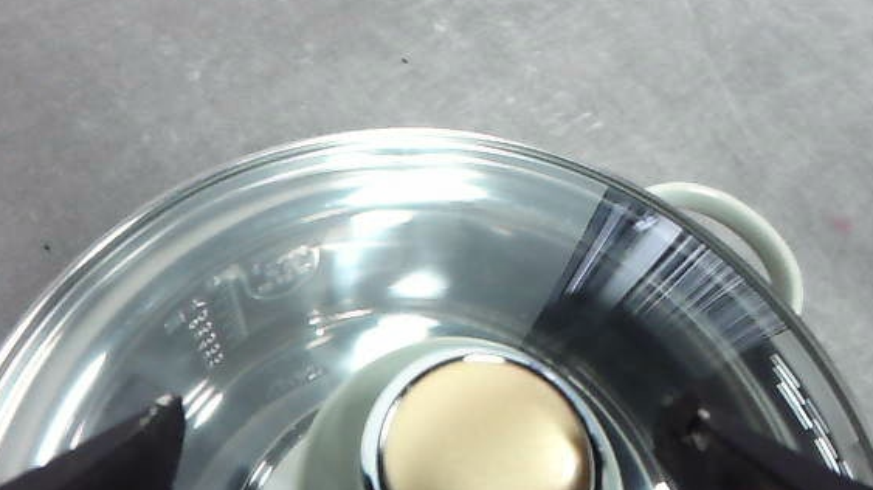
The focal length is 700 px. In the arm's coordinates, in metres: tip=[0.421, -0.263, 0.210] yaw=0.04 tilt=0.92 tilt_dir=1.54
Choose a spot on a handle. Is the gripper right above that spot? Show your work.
Handle: pixel (697, 197)
Going straight down, the gripper lands at: (423, 417)
Gap right in the image ≈ 0.108 m
Gap up in the image ≈ 0.114 m
Image right, in the arm's axes = (cos(yaw), sin(yaw)) = (cos(0.04), sin(0.04)) = (0.999, 0.040)
Image up, in the arm's axes = (-sin(yaw), cos(yaw)) = (-0.040, 0.999)
Move = gap right × image right + gap up × image up = 0.108 × (0.999, 0.040) + 0.114 × (-0.040, 0.999) = (0.103, 0.118) m
Goal = tip + move = (0.421, -0.263) + (0.103, 0.118) = (0.524, -0.145) m
Length of the move = √(0.103² + 0.118²) = 0.157 m
Lined up (within 0.02 m)? 0.157 ≥ 0.02, so no
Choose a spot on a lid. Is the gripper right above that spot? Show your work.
Lid: pixel (376, 275)
Going straight down, the gripper lands at: (423, 417)
Gap right in the image ≈ -0.010 m
Gap up in the image ≈ 0.080 m
Image right, in the arm's axes = (cos(yaw), sin(yaw)) = (cos(0.04), sin(0.04)) = (0.999, 0.040)
Image up, in the arm's axes = (-sin(yaw), cos(yaw)) = (-0.040, 0.999)
Move = gap right × image right + gap up × image up = -0.010 × (0.999, 0.040) + 0.080 × (-0.040, 0.999) = (-0.013, 0.080) m
Goal = tip + move = (0.421, -0.263) + (-0.013, 0.080) = (0.408, -0.183) m
Length of the move = √((-0.013)² + 0.080²) = 0.081 m
Lined up (within 0.02 m)? 0.081 ≥ 0.02, so no
